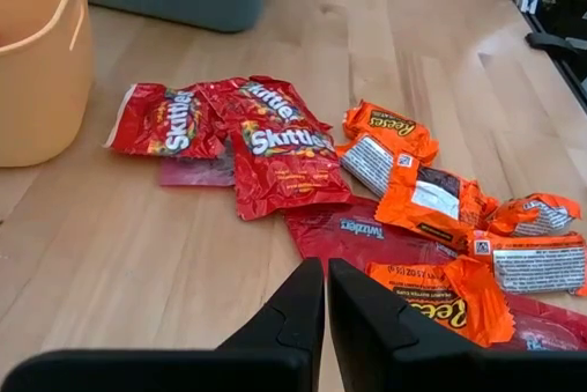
If this photo were rotated a quarter turn clockwise, which part would the orange bin at pixel (5, 94) end up in, bottom or top? -> top
Were the orange bin at pixel (5, 94) exchanged with an item placed at the very middle of the picture, in which direction, right or left, would the item be carried? -> left
